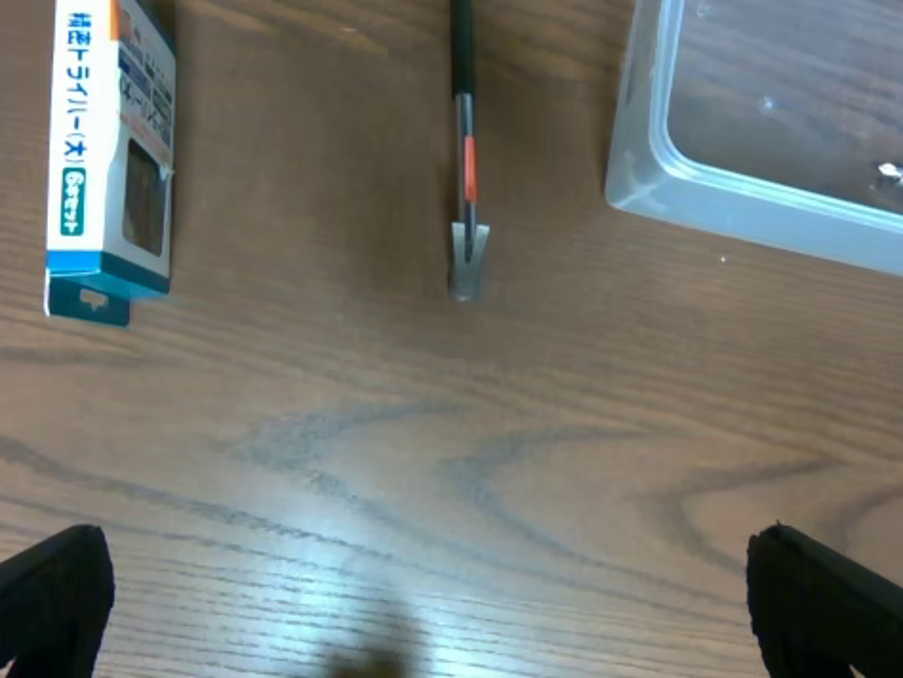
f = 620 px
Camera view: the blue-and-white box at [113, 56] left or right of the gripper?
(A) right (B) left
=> (B) left
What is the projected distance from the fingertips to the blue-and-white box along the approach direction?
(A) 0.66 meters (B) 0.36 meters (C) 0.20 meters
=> (C) 0.20 meters
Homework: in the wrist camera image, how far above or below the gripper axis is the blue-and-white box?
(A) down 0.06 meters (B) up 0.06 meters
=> (B) up 0.06 meters
